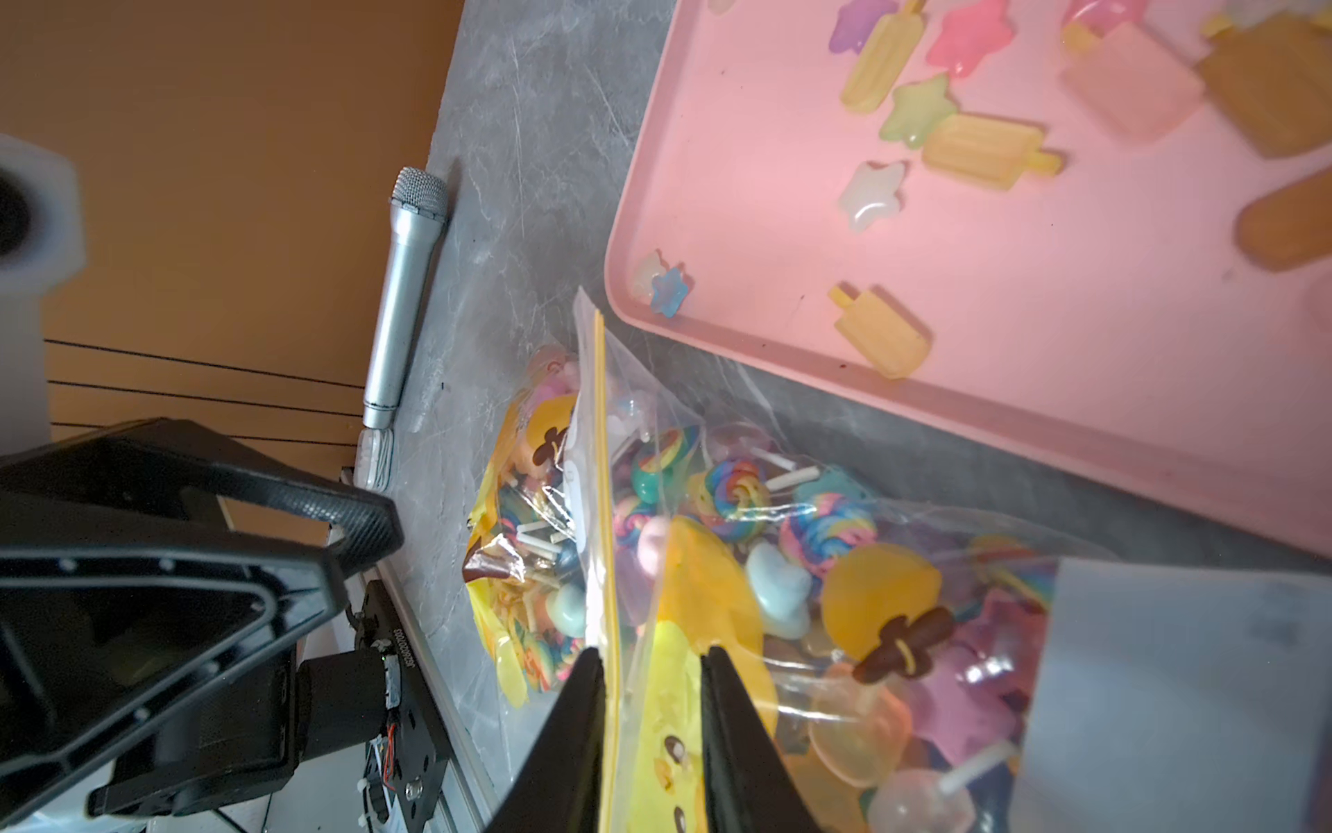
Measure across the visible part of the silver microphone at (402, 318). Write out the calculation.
True size ~ 23.1 cm
Endpoints: (388, 427), (423, 170)
Apparent size = sqrt((423 - 388)**2 + (427 - 170)**2) = 259 px
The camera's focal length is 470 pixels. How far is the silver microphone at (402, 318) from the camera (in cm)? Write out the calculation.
Distance = focal length * true size / apparent size = 470 * 23.1 / 259 = 41.9 cm
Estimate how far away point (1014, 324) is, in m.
0.124
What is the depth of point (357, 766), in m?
0.419
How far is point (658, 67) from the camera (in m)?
0.250
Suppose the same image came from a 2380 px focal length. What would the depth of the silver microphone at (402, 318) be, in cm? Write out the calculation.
Distance = focal length * true size / apparent size = 2380 * 23.1 / 259 = 212.3 cm
